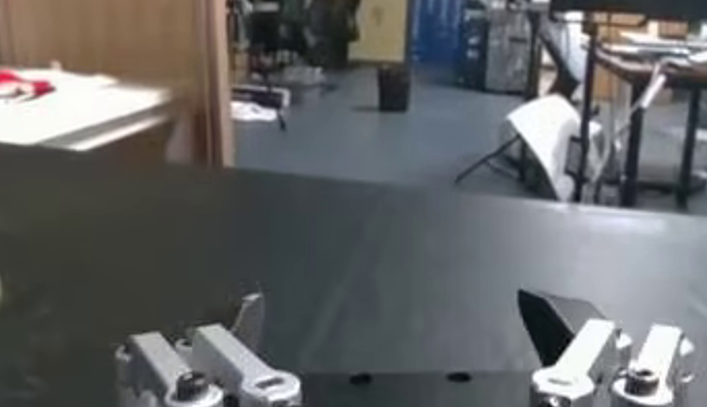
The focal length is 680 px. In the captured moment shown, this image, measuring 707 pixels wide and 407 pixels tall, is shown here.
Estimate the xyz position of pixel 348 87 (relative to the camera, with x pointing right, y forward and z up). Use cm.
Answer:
(-4.9, 636.6, 109.7)

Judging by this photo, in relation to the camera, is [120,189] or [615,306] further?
[120,189]

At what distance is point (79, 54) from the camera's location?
159.6cm

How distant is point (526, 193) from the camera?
11.065ft

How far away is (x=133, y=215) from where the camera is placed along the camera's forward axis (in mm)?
585

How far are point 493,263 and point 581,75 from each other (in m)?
3.475

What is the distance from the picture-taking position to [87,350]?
1.263 feet

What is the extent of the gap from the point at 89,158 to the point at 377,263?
0.404 m

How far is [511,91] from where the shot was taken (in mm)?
6320

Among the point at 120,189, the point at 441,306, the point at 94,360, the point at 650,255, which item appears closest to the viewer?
the point at 94,360

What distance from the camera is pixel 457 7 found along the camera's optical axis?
302.98 inches

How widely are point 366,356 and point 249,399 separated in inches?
9.16

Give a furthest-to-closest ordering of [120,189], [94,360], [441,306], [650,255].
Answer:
[120,189], [650,255], [441,306], [94,360]

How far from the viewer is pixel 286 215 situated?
593 mm

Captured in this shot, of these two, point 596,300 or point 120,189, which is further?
point 120,189

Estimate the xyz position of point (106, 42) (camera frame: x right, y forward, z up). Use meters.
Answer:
(-0.585, 1.589, 0.382)

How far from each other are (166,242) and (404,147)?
3.742 meters

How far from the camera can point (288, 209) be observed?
0.604 metres

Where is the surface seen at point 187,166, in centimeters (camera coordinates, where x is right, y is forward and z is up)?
(-17.6, 72.3, 4.0)

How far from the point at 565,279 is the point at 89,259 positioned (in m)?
0.340

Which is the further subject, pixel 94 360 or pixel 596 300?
pixel 596 300

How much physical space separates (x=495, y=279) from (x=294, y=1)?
249.31 inches

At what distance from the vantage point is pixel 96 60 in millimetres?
1602
